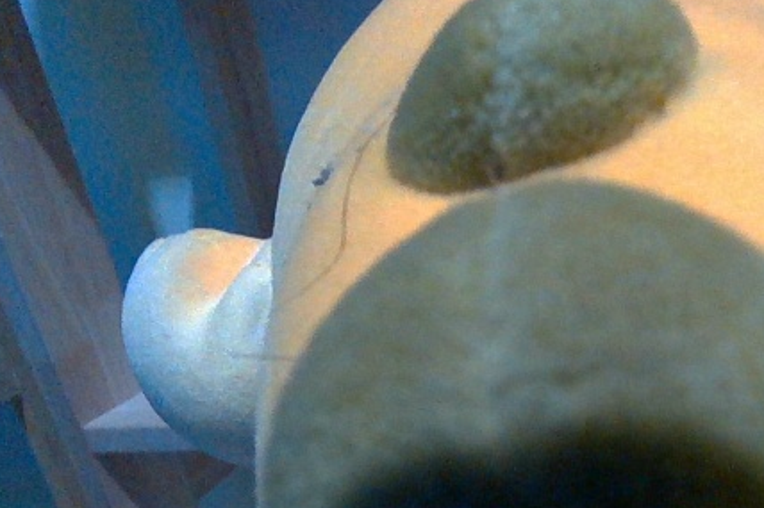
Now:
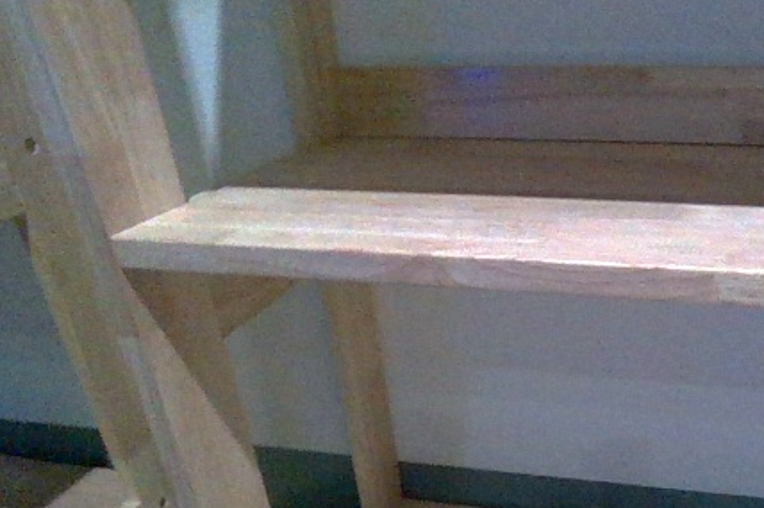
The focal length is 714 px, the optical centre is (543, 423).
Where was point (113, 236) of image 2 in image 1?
[84, 426]
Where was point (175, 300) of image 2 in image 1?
[147, 474]
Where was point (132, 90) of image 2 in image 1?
[100, 296]
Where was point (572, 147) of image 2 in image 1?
hidden
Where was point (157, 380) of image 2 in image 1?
out of view
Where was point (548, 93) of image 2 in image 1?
hidden
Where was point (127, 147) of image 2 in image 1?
[96, 345]
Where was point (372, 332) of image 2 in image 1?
hidden
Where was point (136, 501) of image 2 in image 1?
out of view
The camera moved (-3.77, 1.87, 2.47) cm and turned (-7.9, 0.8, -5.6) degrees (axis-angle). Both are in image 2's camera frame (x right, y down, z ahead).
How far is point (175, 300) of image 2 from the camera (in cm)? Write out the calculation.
Same point in image 1: (147, 474)
Lens distortion: small
Corrected for the turn = (147, 474) rotated by (7.9, -0.8, 5.6) degrees = (134, 336)
Shift in x = 134 - 175 = -41 px
Pixels from centre = 134 - 543 = -409 px
Depth = (focal length * move right - pixels from centre * move ahead) / shift = (714 * (-3.77) - (-409) * 2.47) / (-41) = (-2691.78 - (-1010.23)) / (-41) = -1681.55 / (-41) = 41.0 cm
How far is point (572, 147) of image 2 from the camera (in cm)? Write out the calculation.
Same point in image 1: hidden, so can't triangulate
Estimated depth: about 51.6 cm
